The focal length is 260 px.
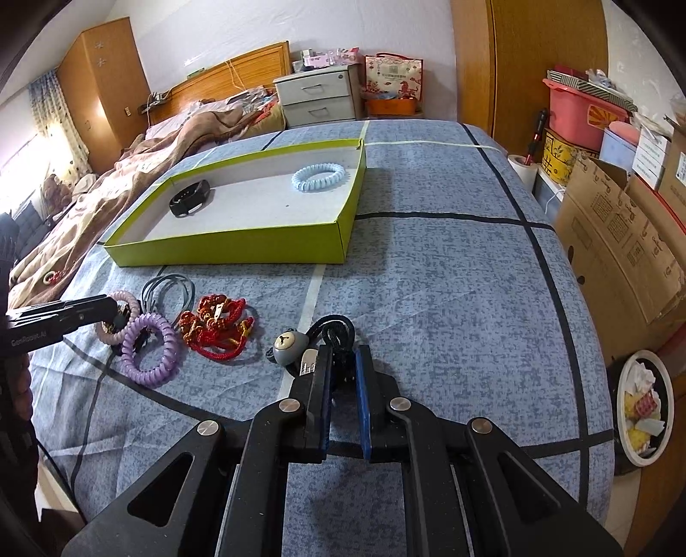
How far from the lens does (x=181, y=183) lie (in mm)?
301

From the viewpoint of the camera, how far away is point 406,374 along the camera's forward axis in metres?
0.117

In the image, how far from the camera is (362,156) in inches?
8.74

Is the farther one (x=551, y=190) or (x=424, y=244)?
(x=551, y=190)

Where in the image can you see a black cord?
(337, 332)

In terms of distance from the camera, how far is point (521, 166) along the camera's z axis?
2.452 ft

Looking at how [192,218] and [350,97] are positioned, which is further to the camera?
[350,97]

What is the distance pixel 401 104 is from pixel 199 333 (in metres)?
1.620

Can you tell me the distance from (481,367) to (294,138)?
1.310 ft

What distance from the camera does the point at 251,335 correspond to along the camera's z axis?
14.6cm

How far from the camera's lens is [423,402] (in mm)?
106

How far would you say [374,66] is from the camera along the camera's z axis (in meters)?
1.128

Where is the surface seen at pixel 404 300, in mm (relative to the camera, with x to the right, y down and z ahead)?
(35, 7, 144)

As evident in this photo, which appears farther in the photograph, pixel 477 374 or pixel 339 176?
pixel 339 176

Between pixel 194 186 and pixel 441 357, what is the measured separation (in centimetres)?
34.5

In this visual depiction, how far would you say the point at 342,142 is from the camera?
0.793ft

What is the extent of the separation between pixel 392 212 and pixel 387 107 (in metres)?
1.486

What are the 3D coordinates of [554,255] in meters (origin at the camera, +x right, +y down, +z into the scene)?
(0.157, -0.024, 0.146)
